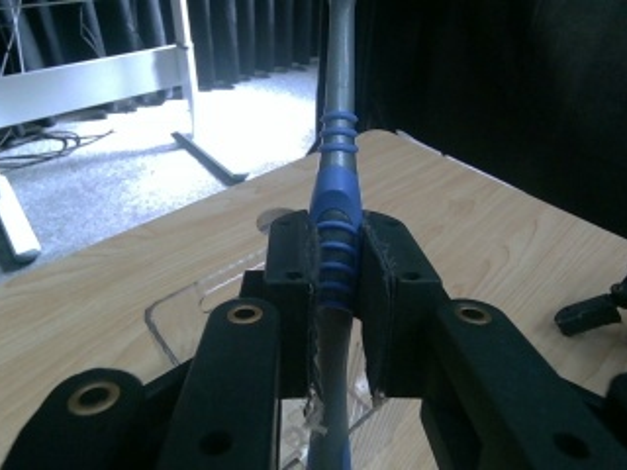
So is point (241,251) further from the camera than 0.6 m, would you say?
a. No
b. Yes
a
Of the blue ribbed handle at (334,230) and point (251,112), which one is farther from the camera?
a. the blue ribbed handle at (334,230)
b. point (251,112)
b
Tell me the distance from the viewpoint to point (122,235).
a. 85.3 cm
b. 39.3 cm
b
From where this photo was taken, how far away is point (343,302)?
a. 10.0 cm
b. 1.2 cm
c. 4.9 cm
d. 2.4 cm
a
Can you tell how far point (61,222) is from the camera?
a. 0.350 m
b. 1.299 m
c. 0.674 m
b
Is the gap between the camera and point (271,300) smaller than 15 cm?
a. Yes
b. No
a
